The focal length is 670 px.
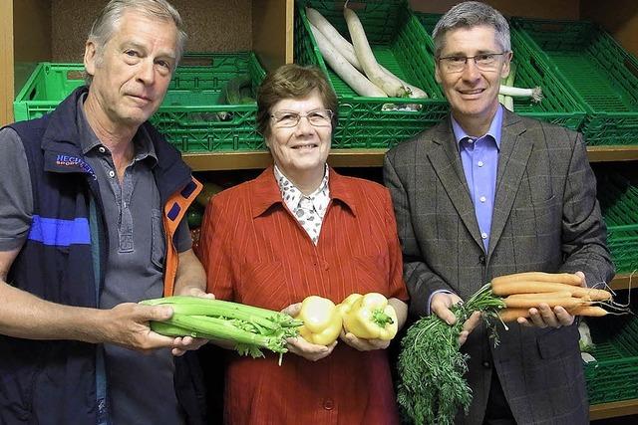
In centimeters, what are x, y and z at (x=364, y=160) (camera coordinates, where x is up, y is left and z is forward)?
(16, -14, 205)

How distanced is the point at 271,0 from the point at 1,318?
1.25 m

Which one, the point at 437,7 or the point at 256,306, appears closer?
the point at 256,306

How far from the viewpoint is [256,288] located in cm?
169

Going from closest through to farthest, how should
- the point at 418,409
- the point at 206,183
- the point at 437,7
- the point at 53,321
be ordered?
the point at 53,321 → the point at 418,409 → the point at 206,183 → the point at 437,7

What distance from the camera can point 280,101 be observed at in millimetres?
1749

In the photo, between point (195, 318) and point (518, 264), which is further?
point (518, 264)

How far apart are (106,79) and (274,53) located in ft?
2.27

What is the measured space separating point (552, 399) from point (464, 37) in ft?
3.27

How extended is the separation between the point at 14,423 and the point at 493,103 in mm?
1408

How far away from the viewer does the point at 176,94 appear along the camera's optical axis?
228cm

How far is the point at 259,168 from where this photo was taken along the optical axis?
2.14m

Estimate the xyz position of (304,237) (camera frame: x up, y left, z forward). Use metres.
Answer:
(-0.06, 0.04, 1.72)

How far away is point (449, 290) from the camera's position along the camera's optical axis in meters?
1.77

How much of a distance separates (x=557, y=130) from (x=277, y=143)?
78cm

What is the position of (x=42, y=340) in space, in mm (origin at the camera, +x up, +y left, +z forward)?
(-278, 598, 1457)

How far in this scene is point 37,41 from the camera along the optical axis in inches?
79.3

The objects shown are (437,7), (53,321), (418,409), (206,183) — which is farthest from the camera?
(437,7)

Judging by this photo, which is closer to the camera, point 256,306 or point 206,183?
point 256,306

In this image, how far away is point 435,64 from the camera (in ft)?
6.37

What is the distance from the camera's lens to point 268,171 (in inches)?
72.2

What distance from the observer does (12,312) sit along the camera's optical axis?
4.49 feet

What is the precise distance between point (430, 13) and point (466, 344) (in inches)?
53.8
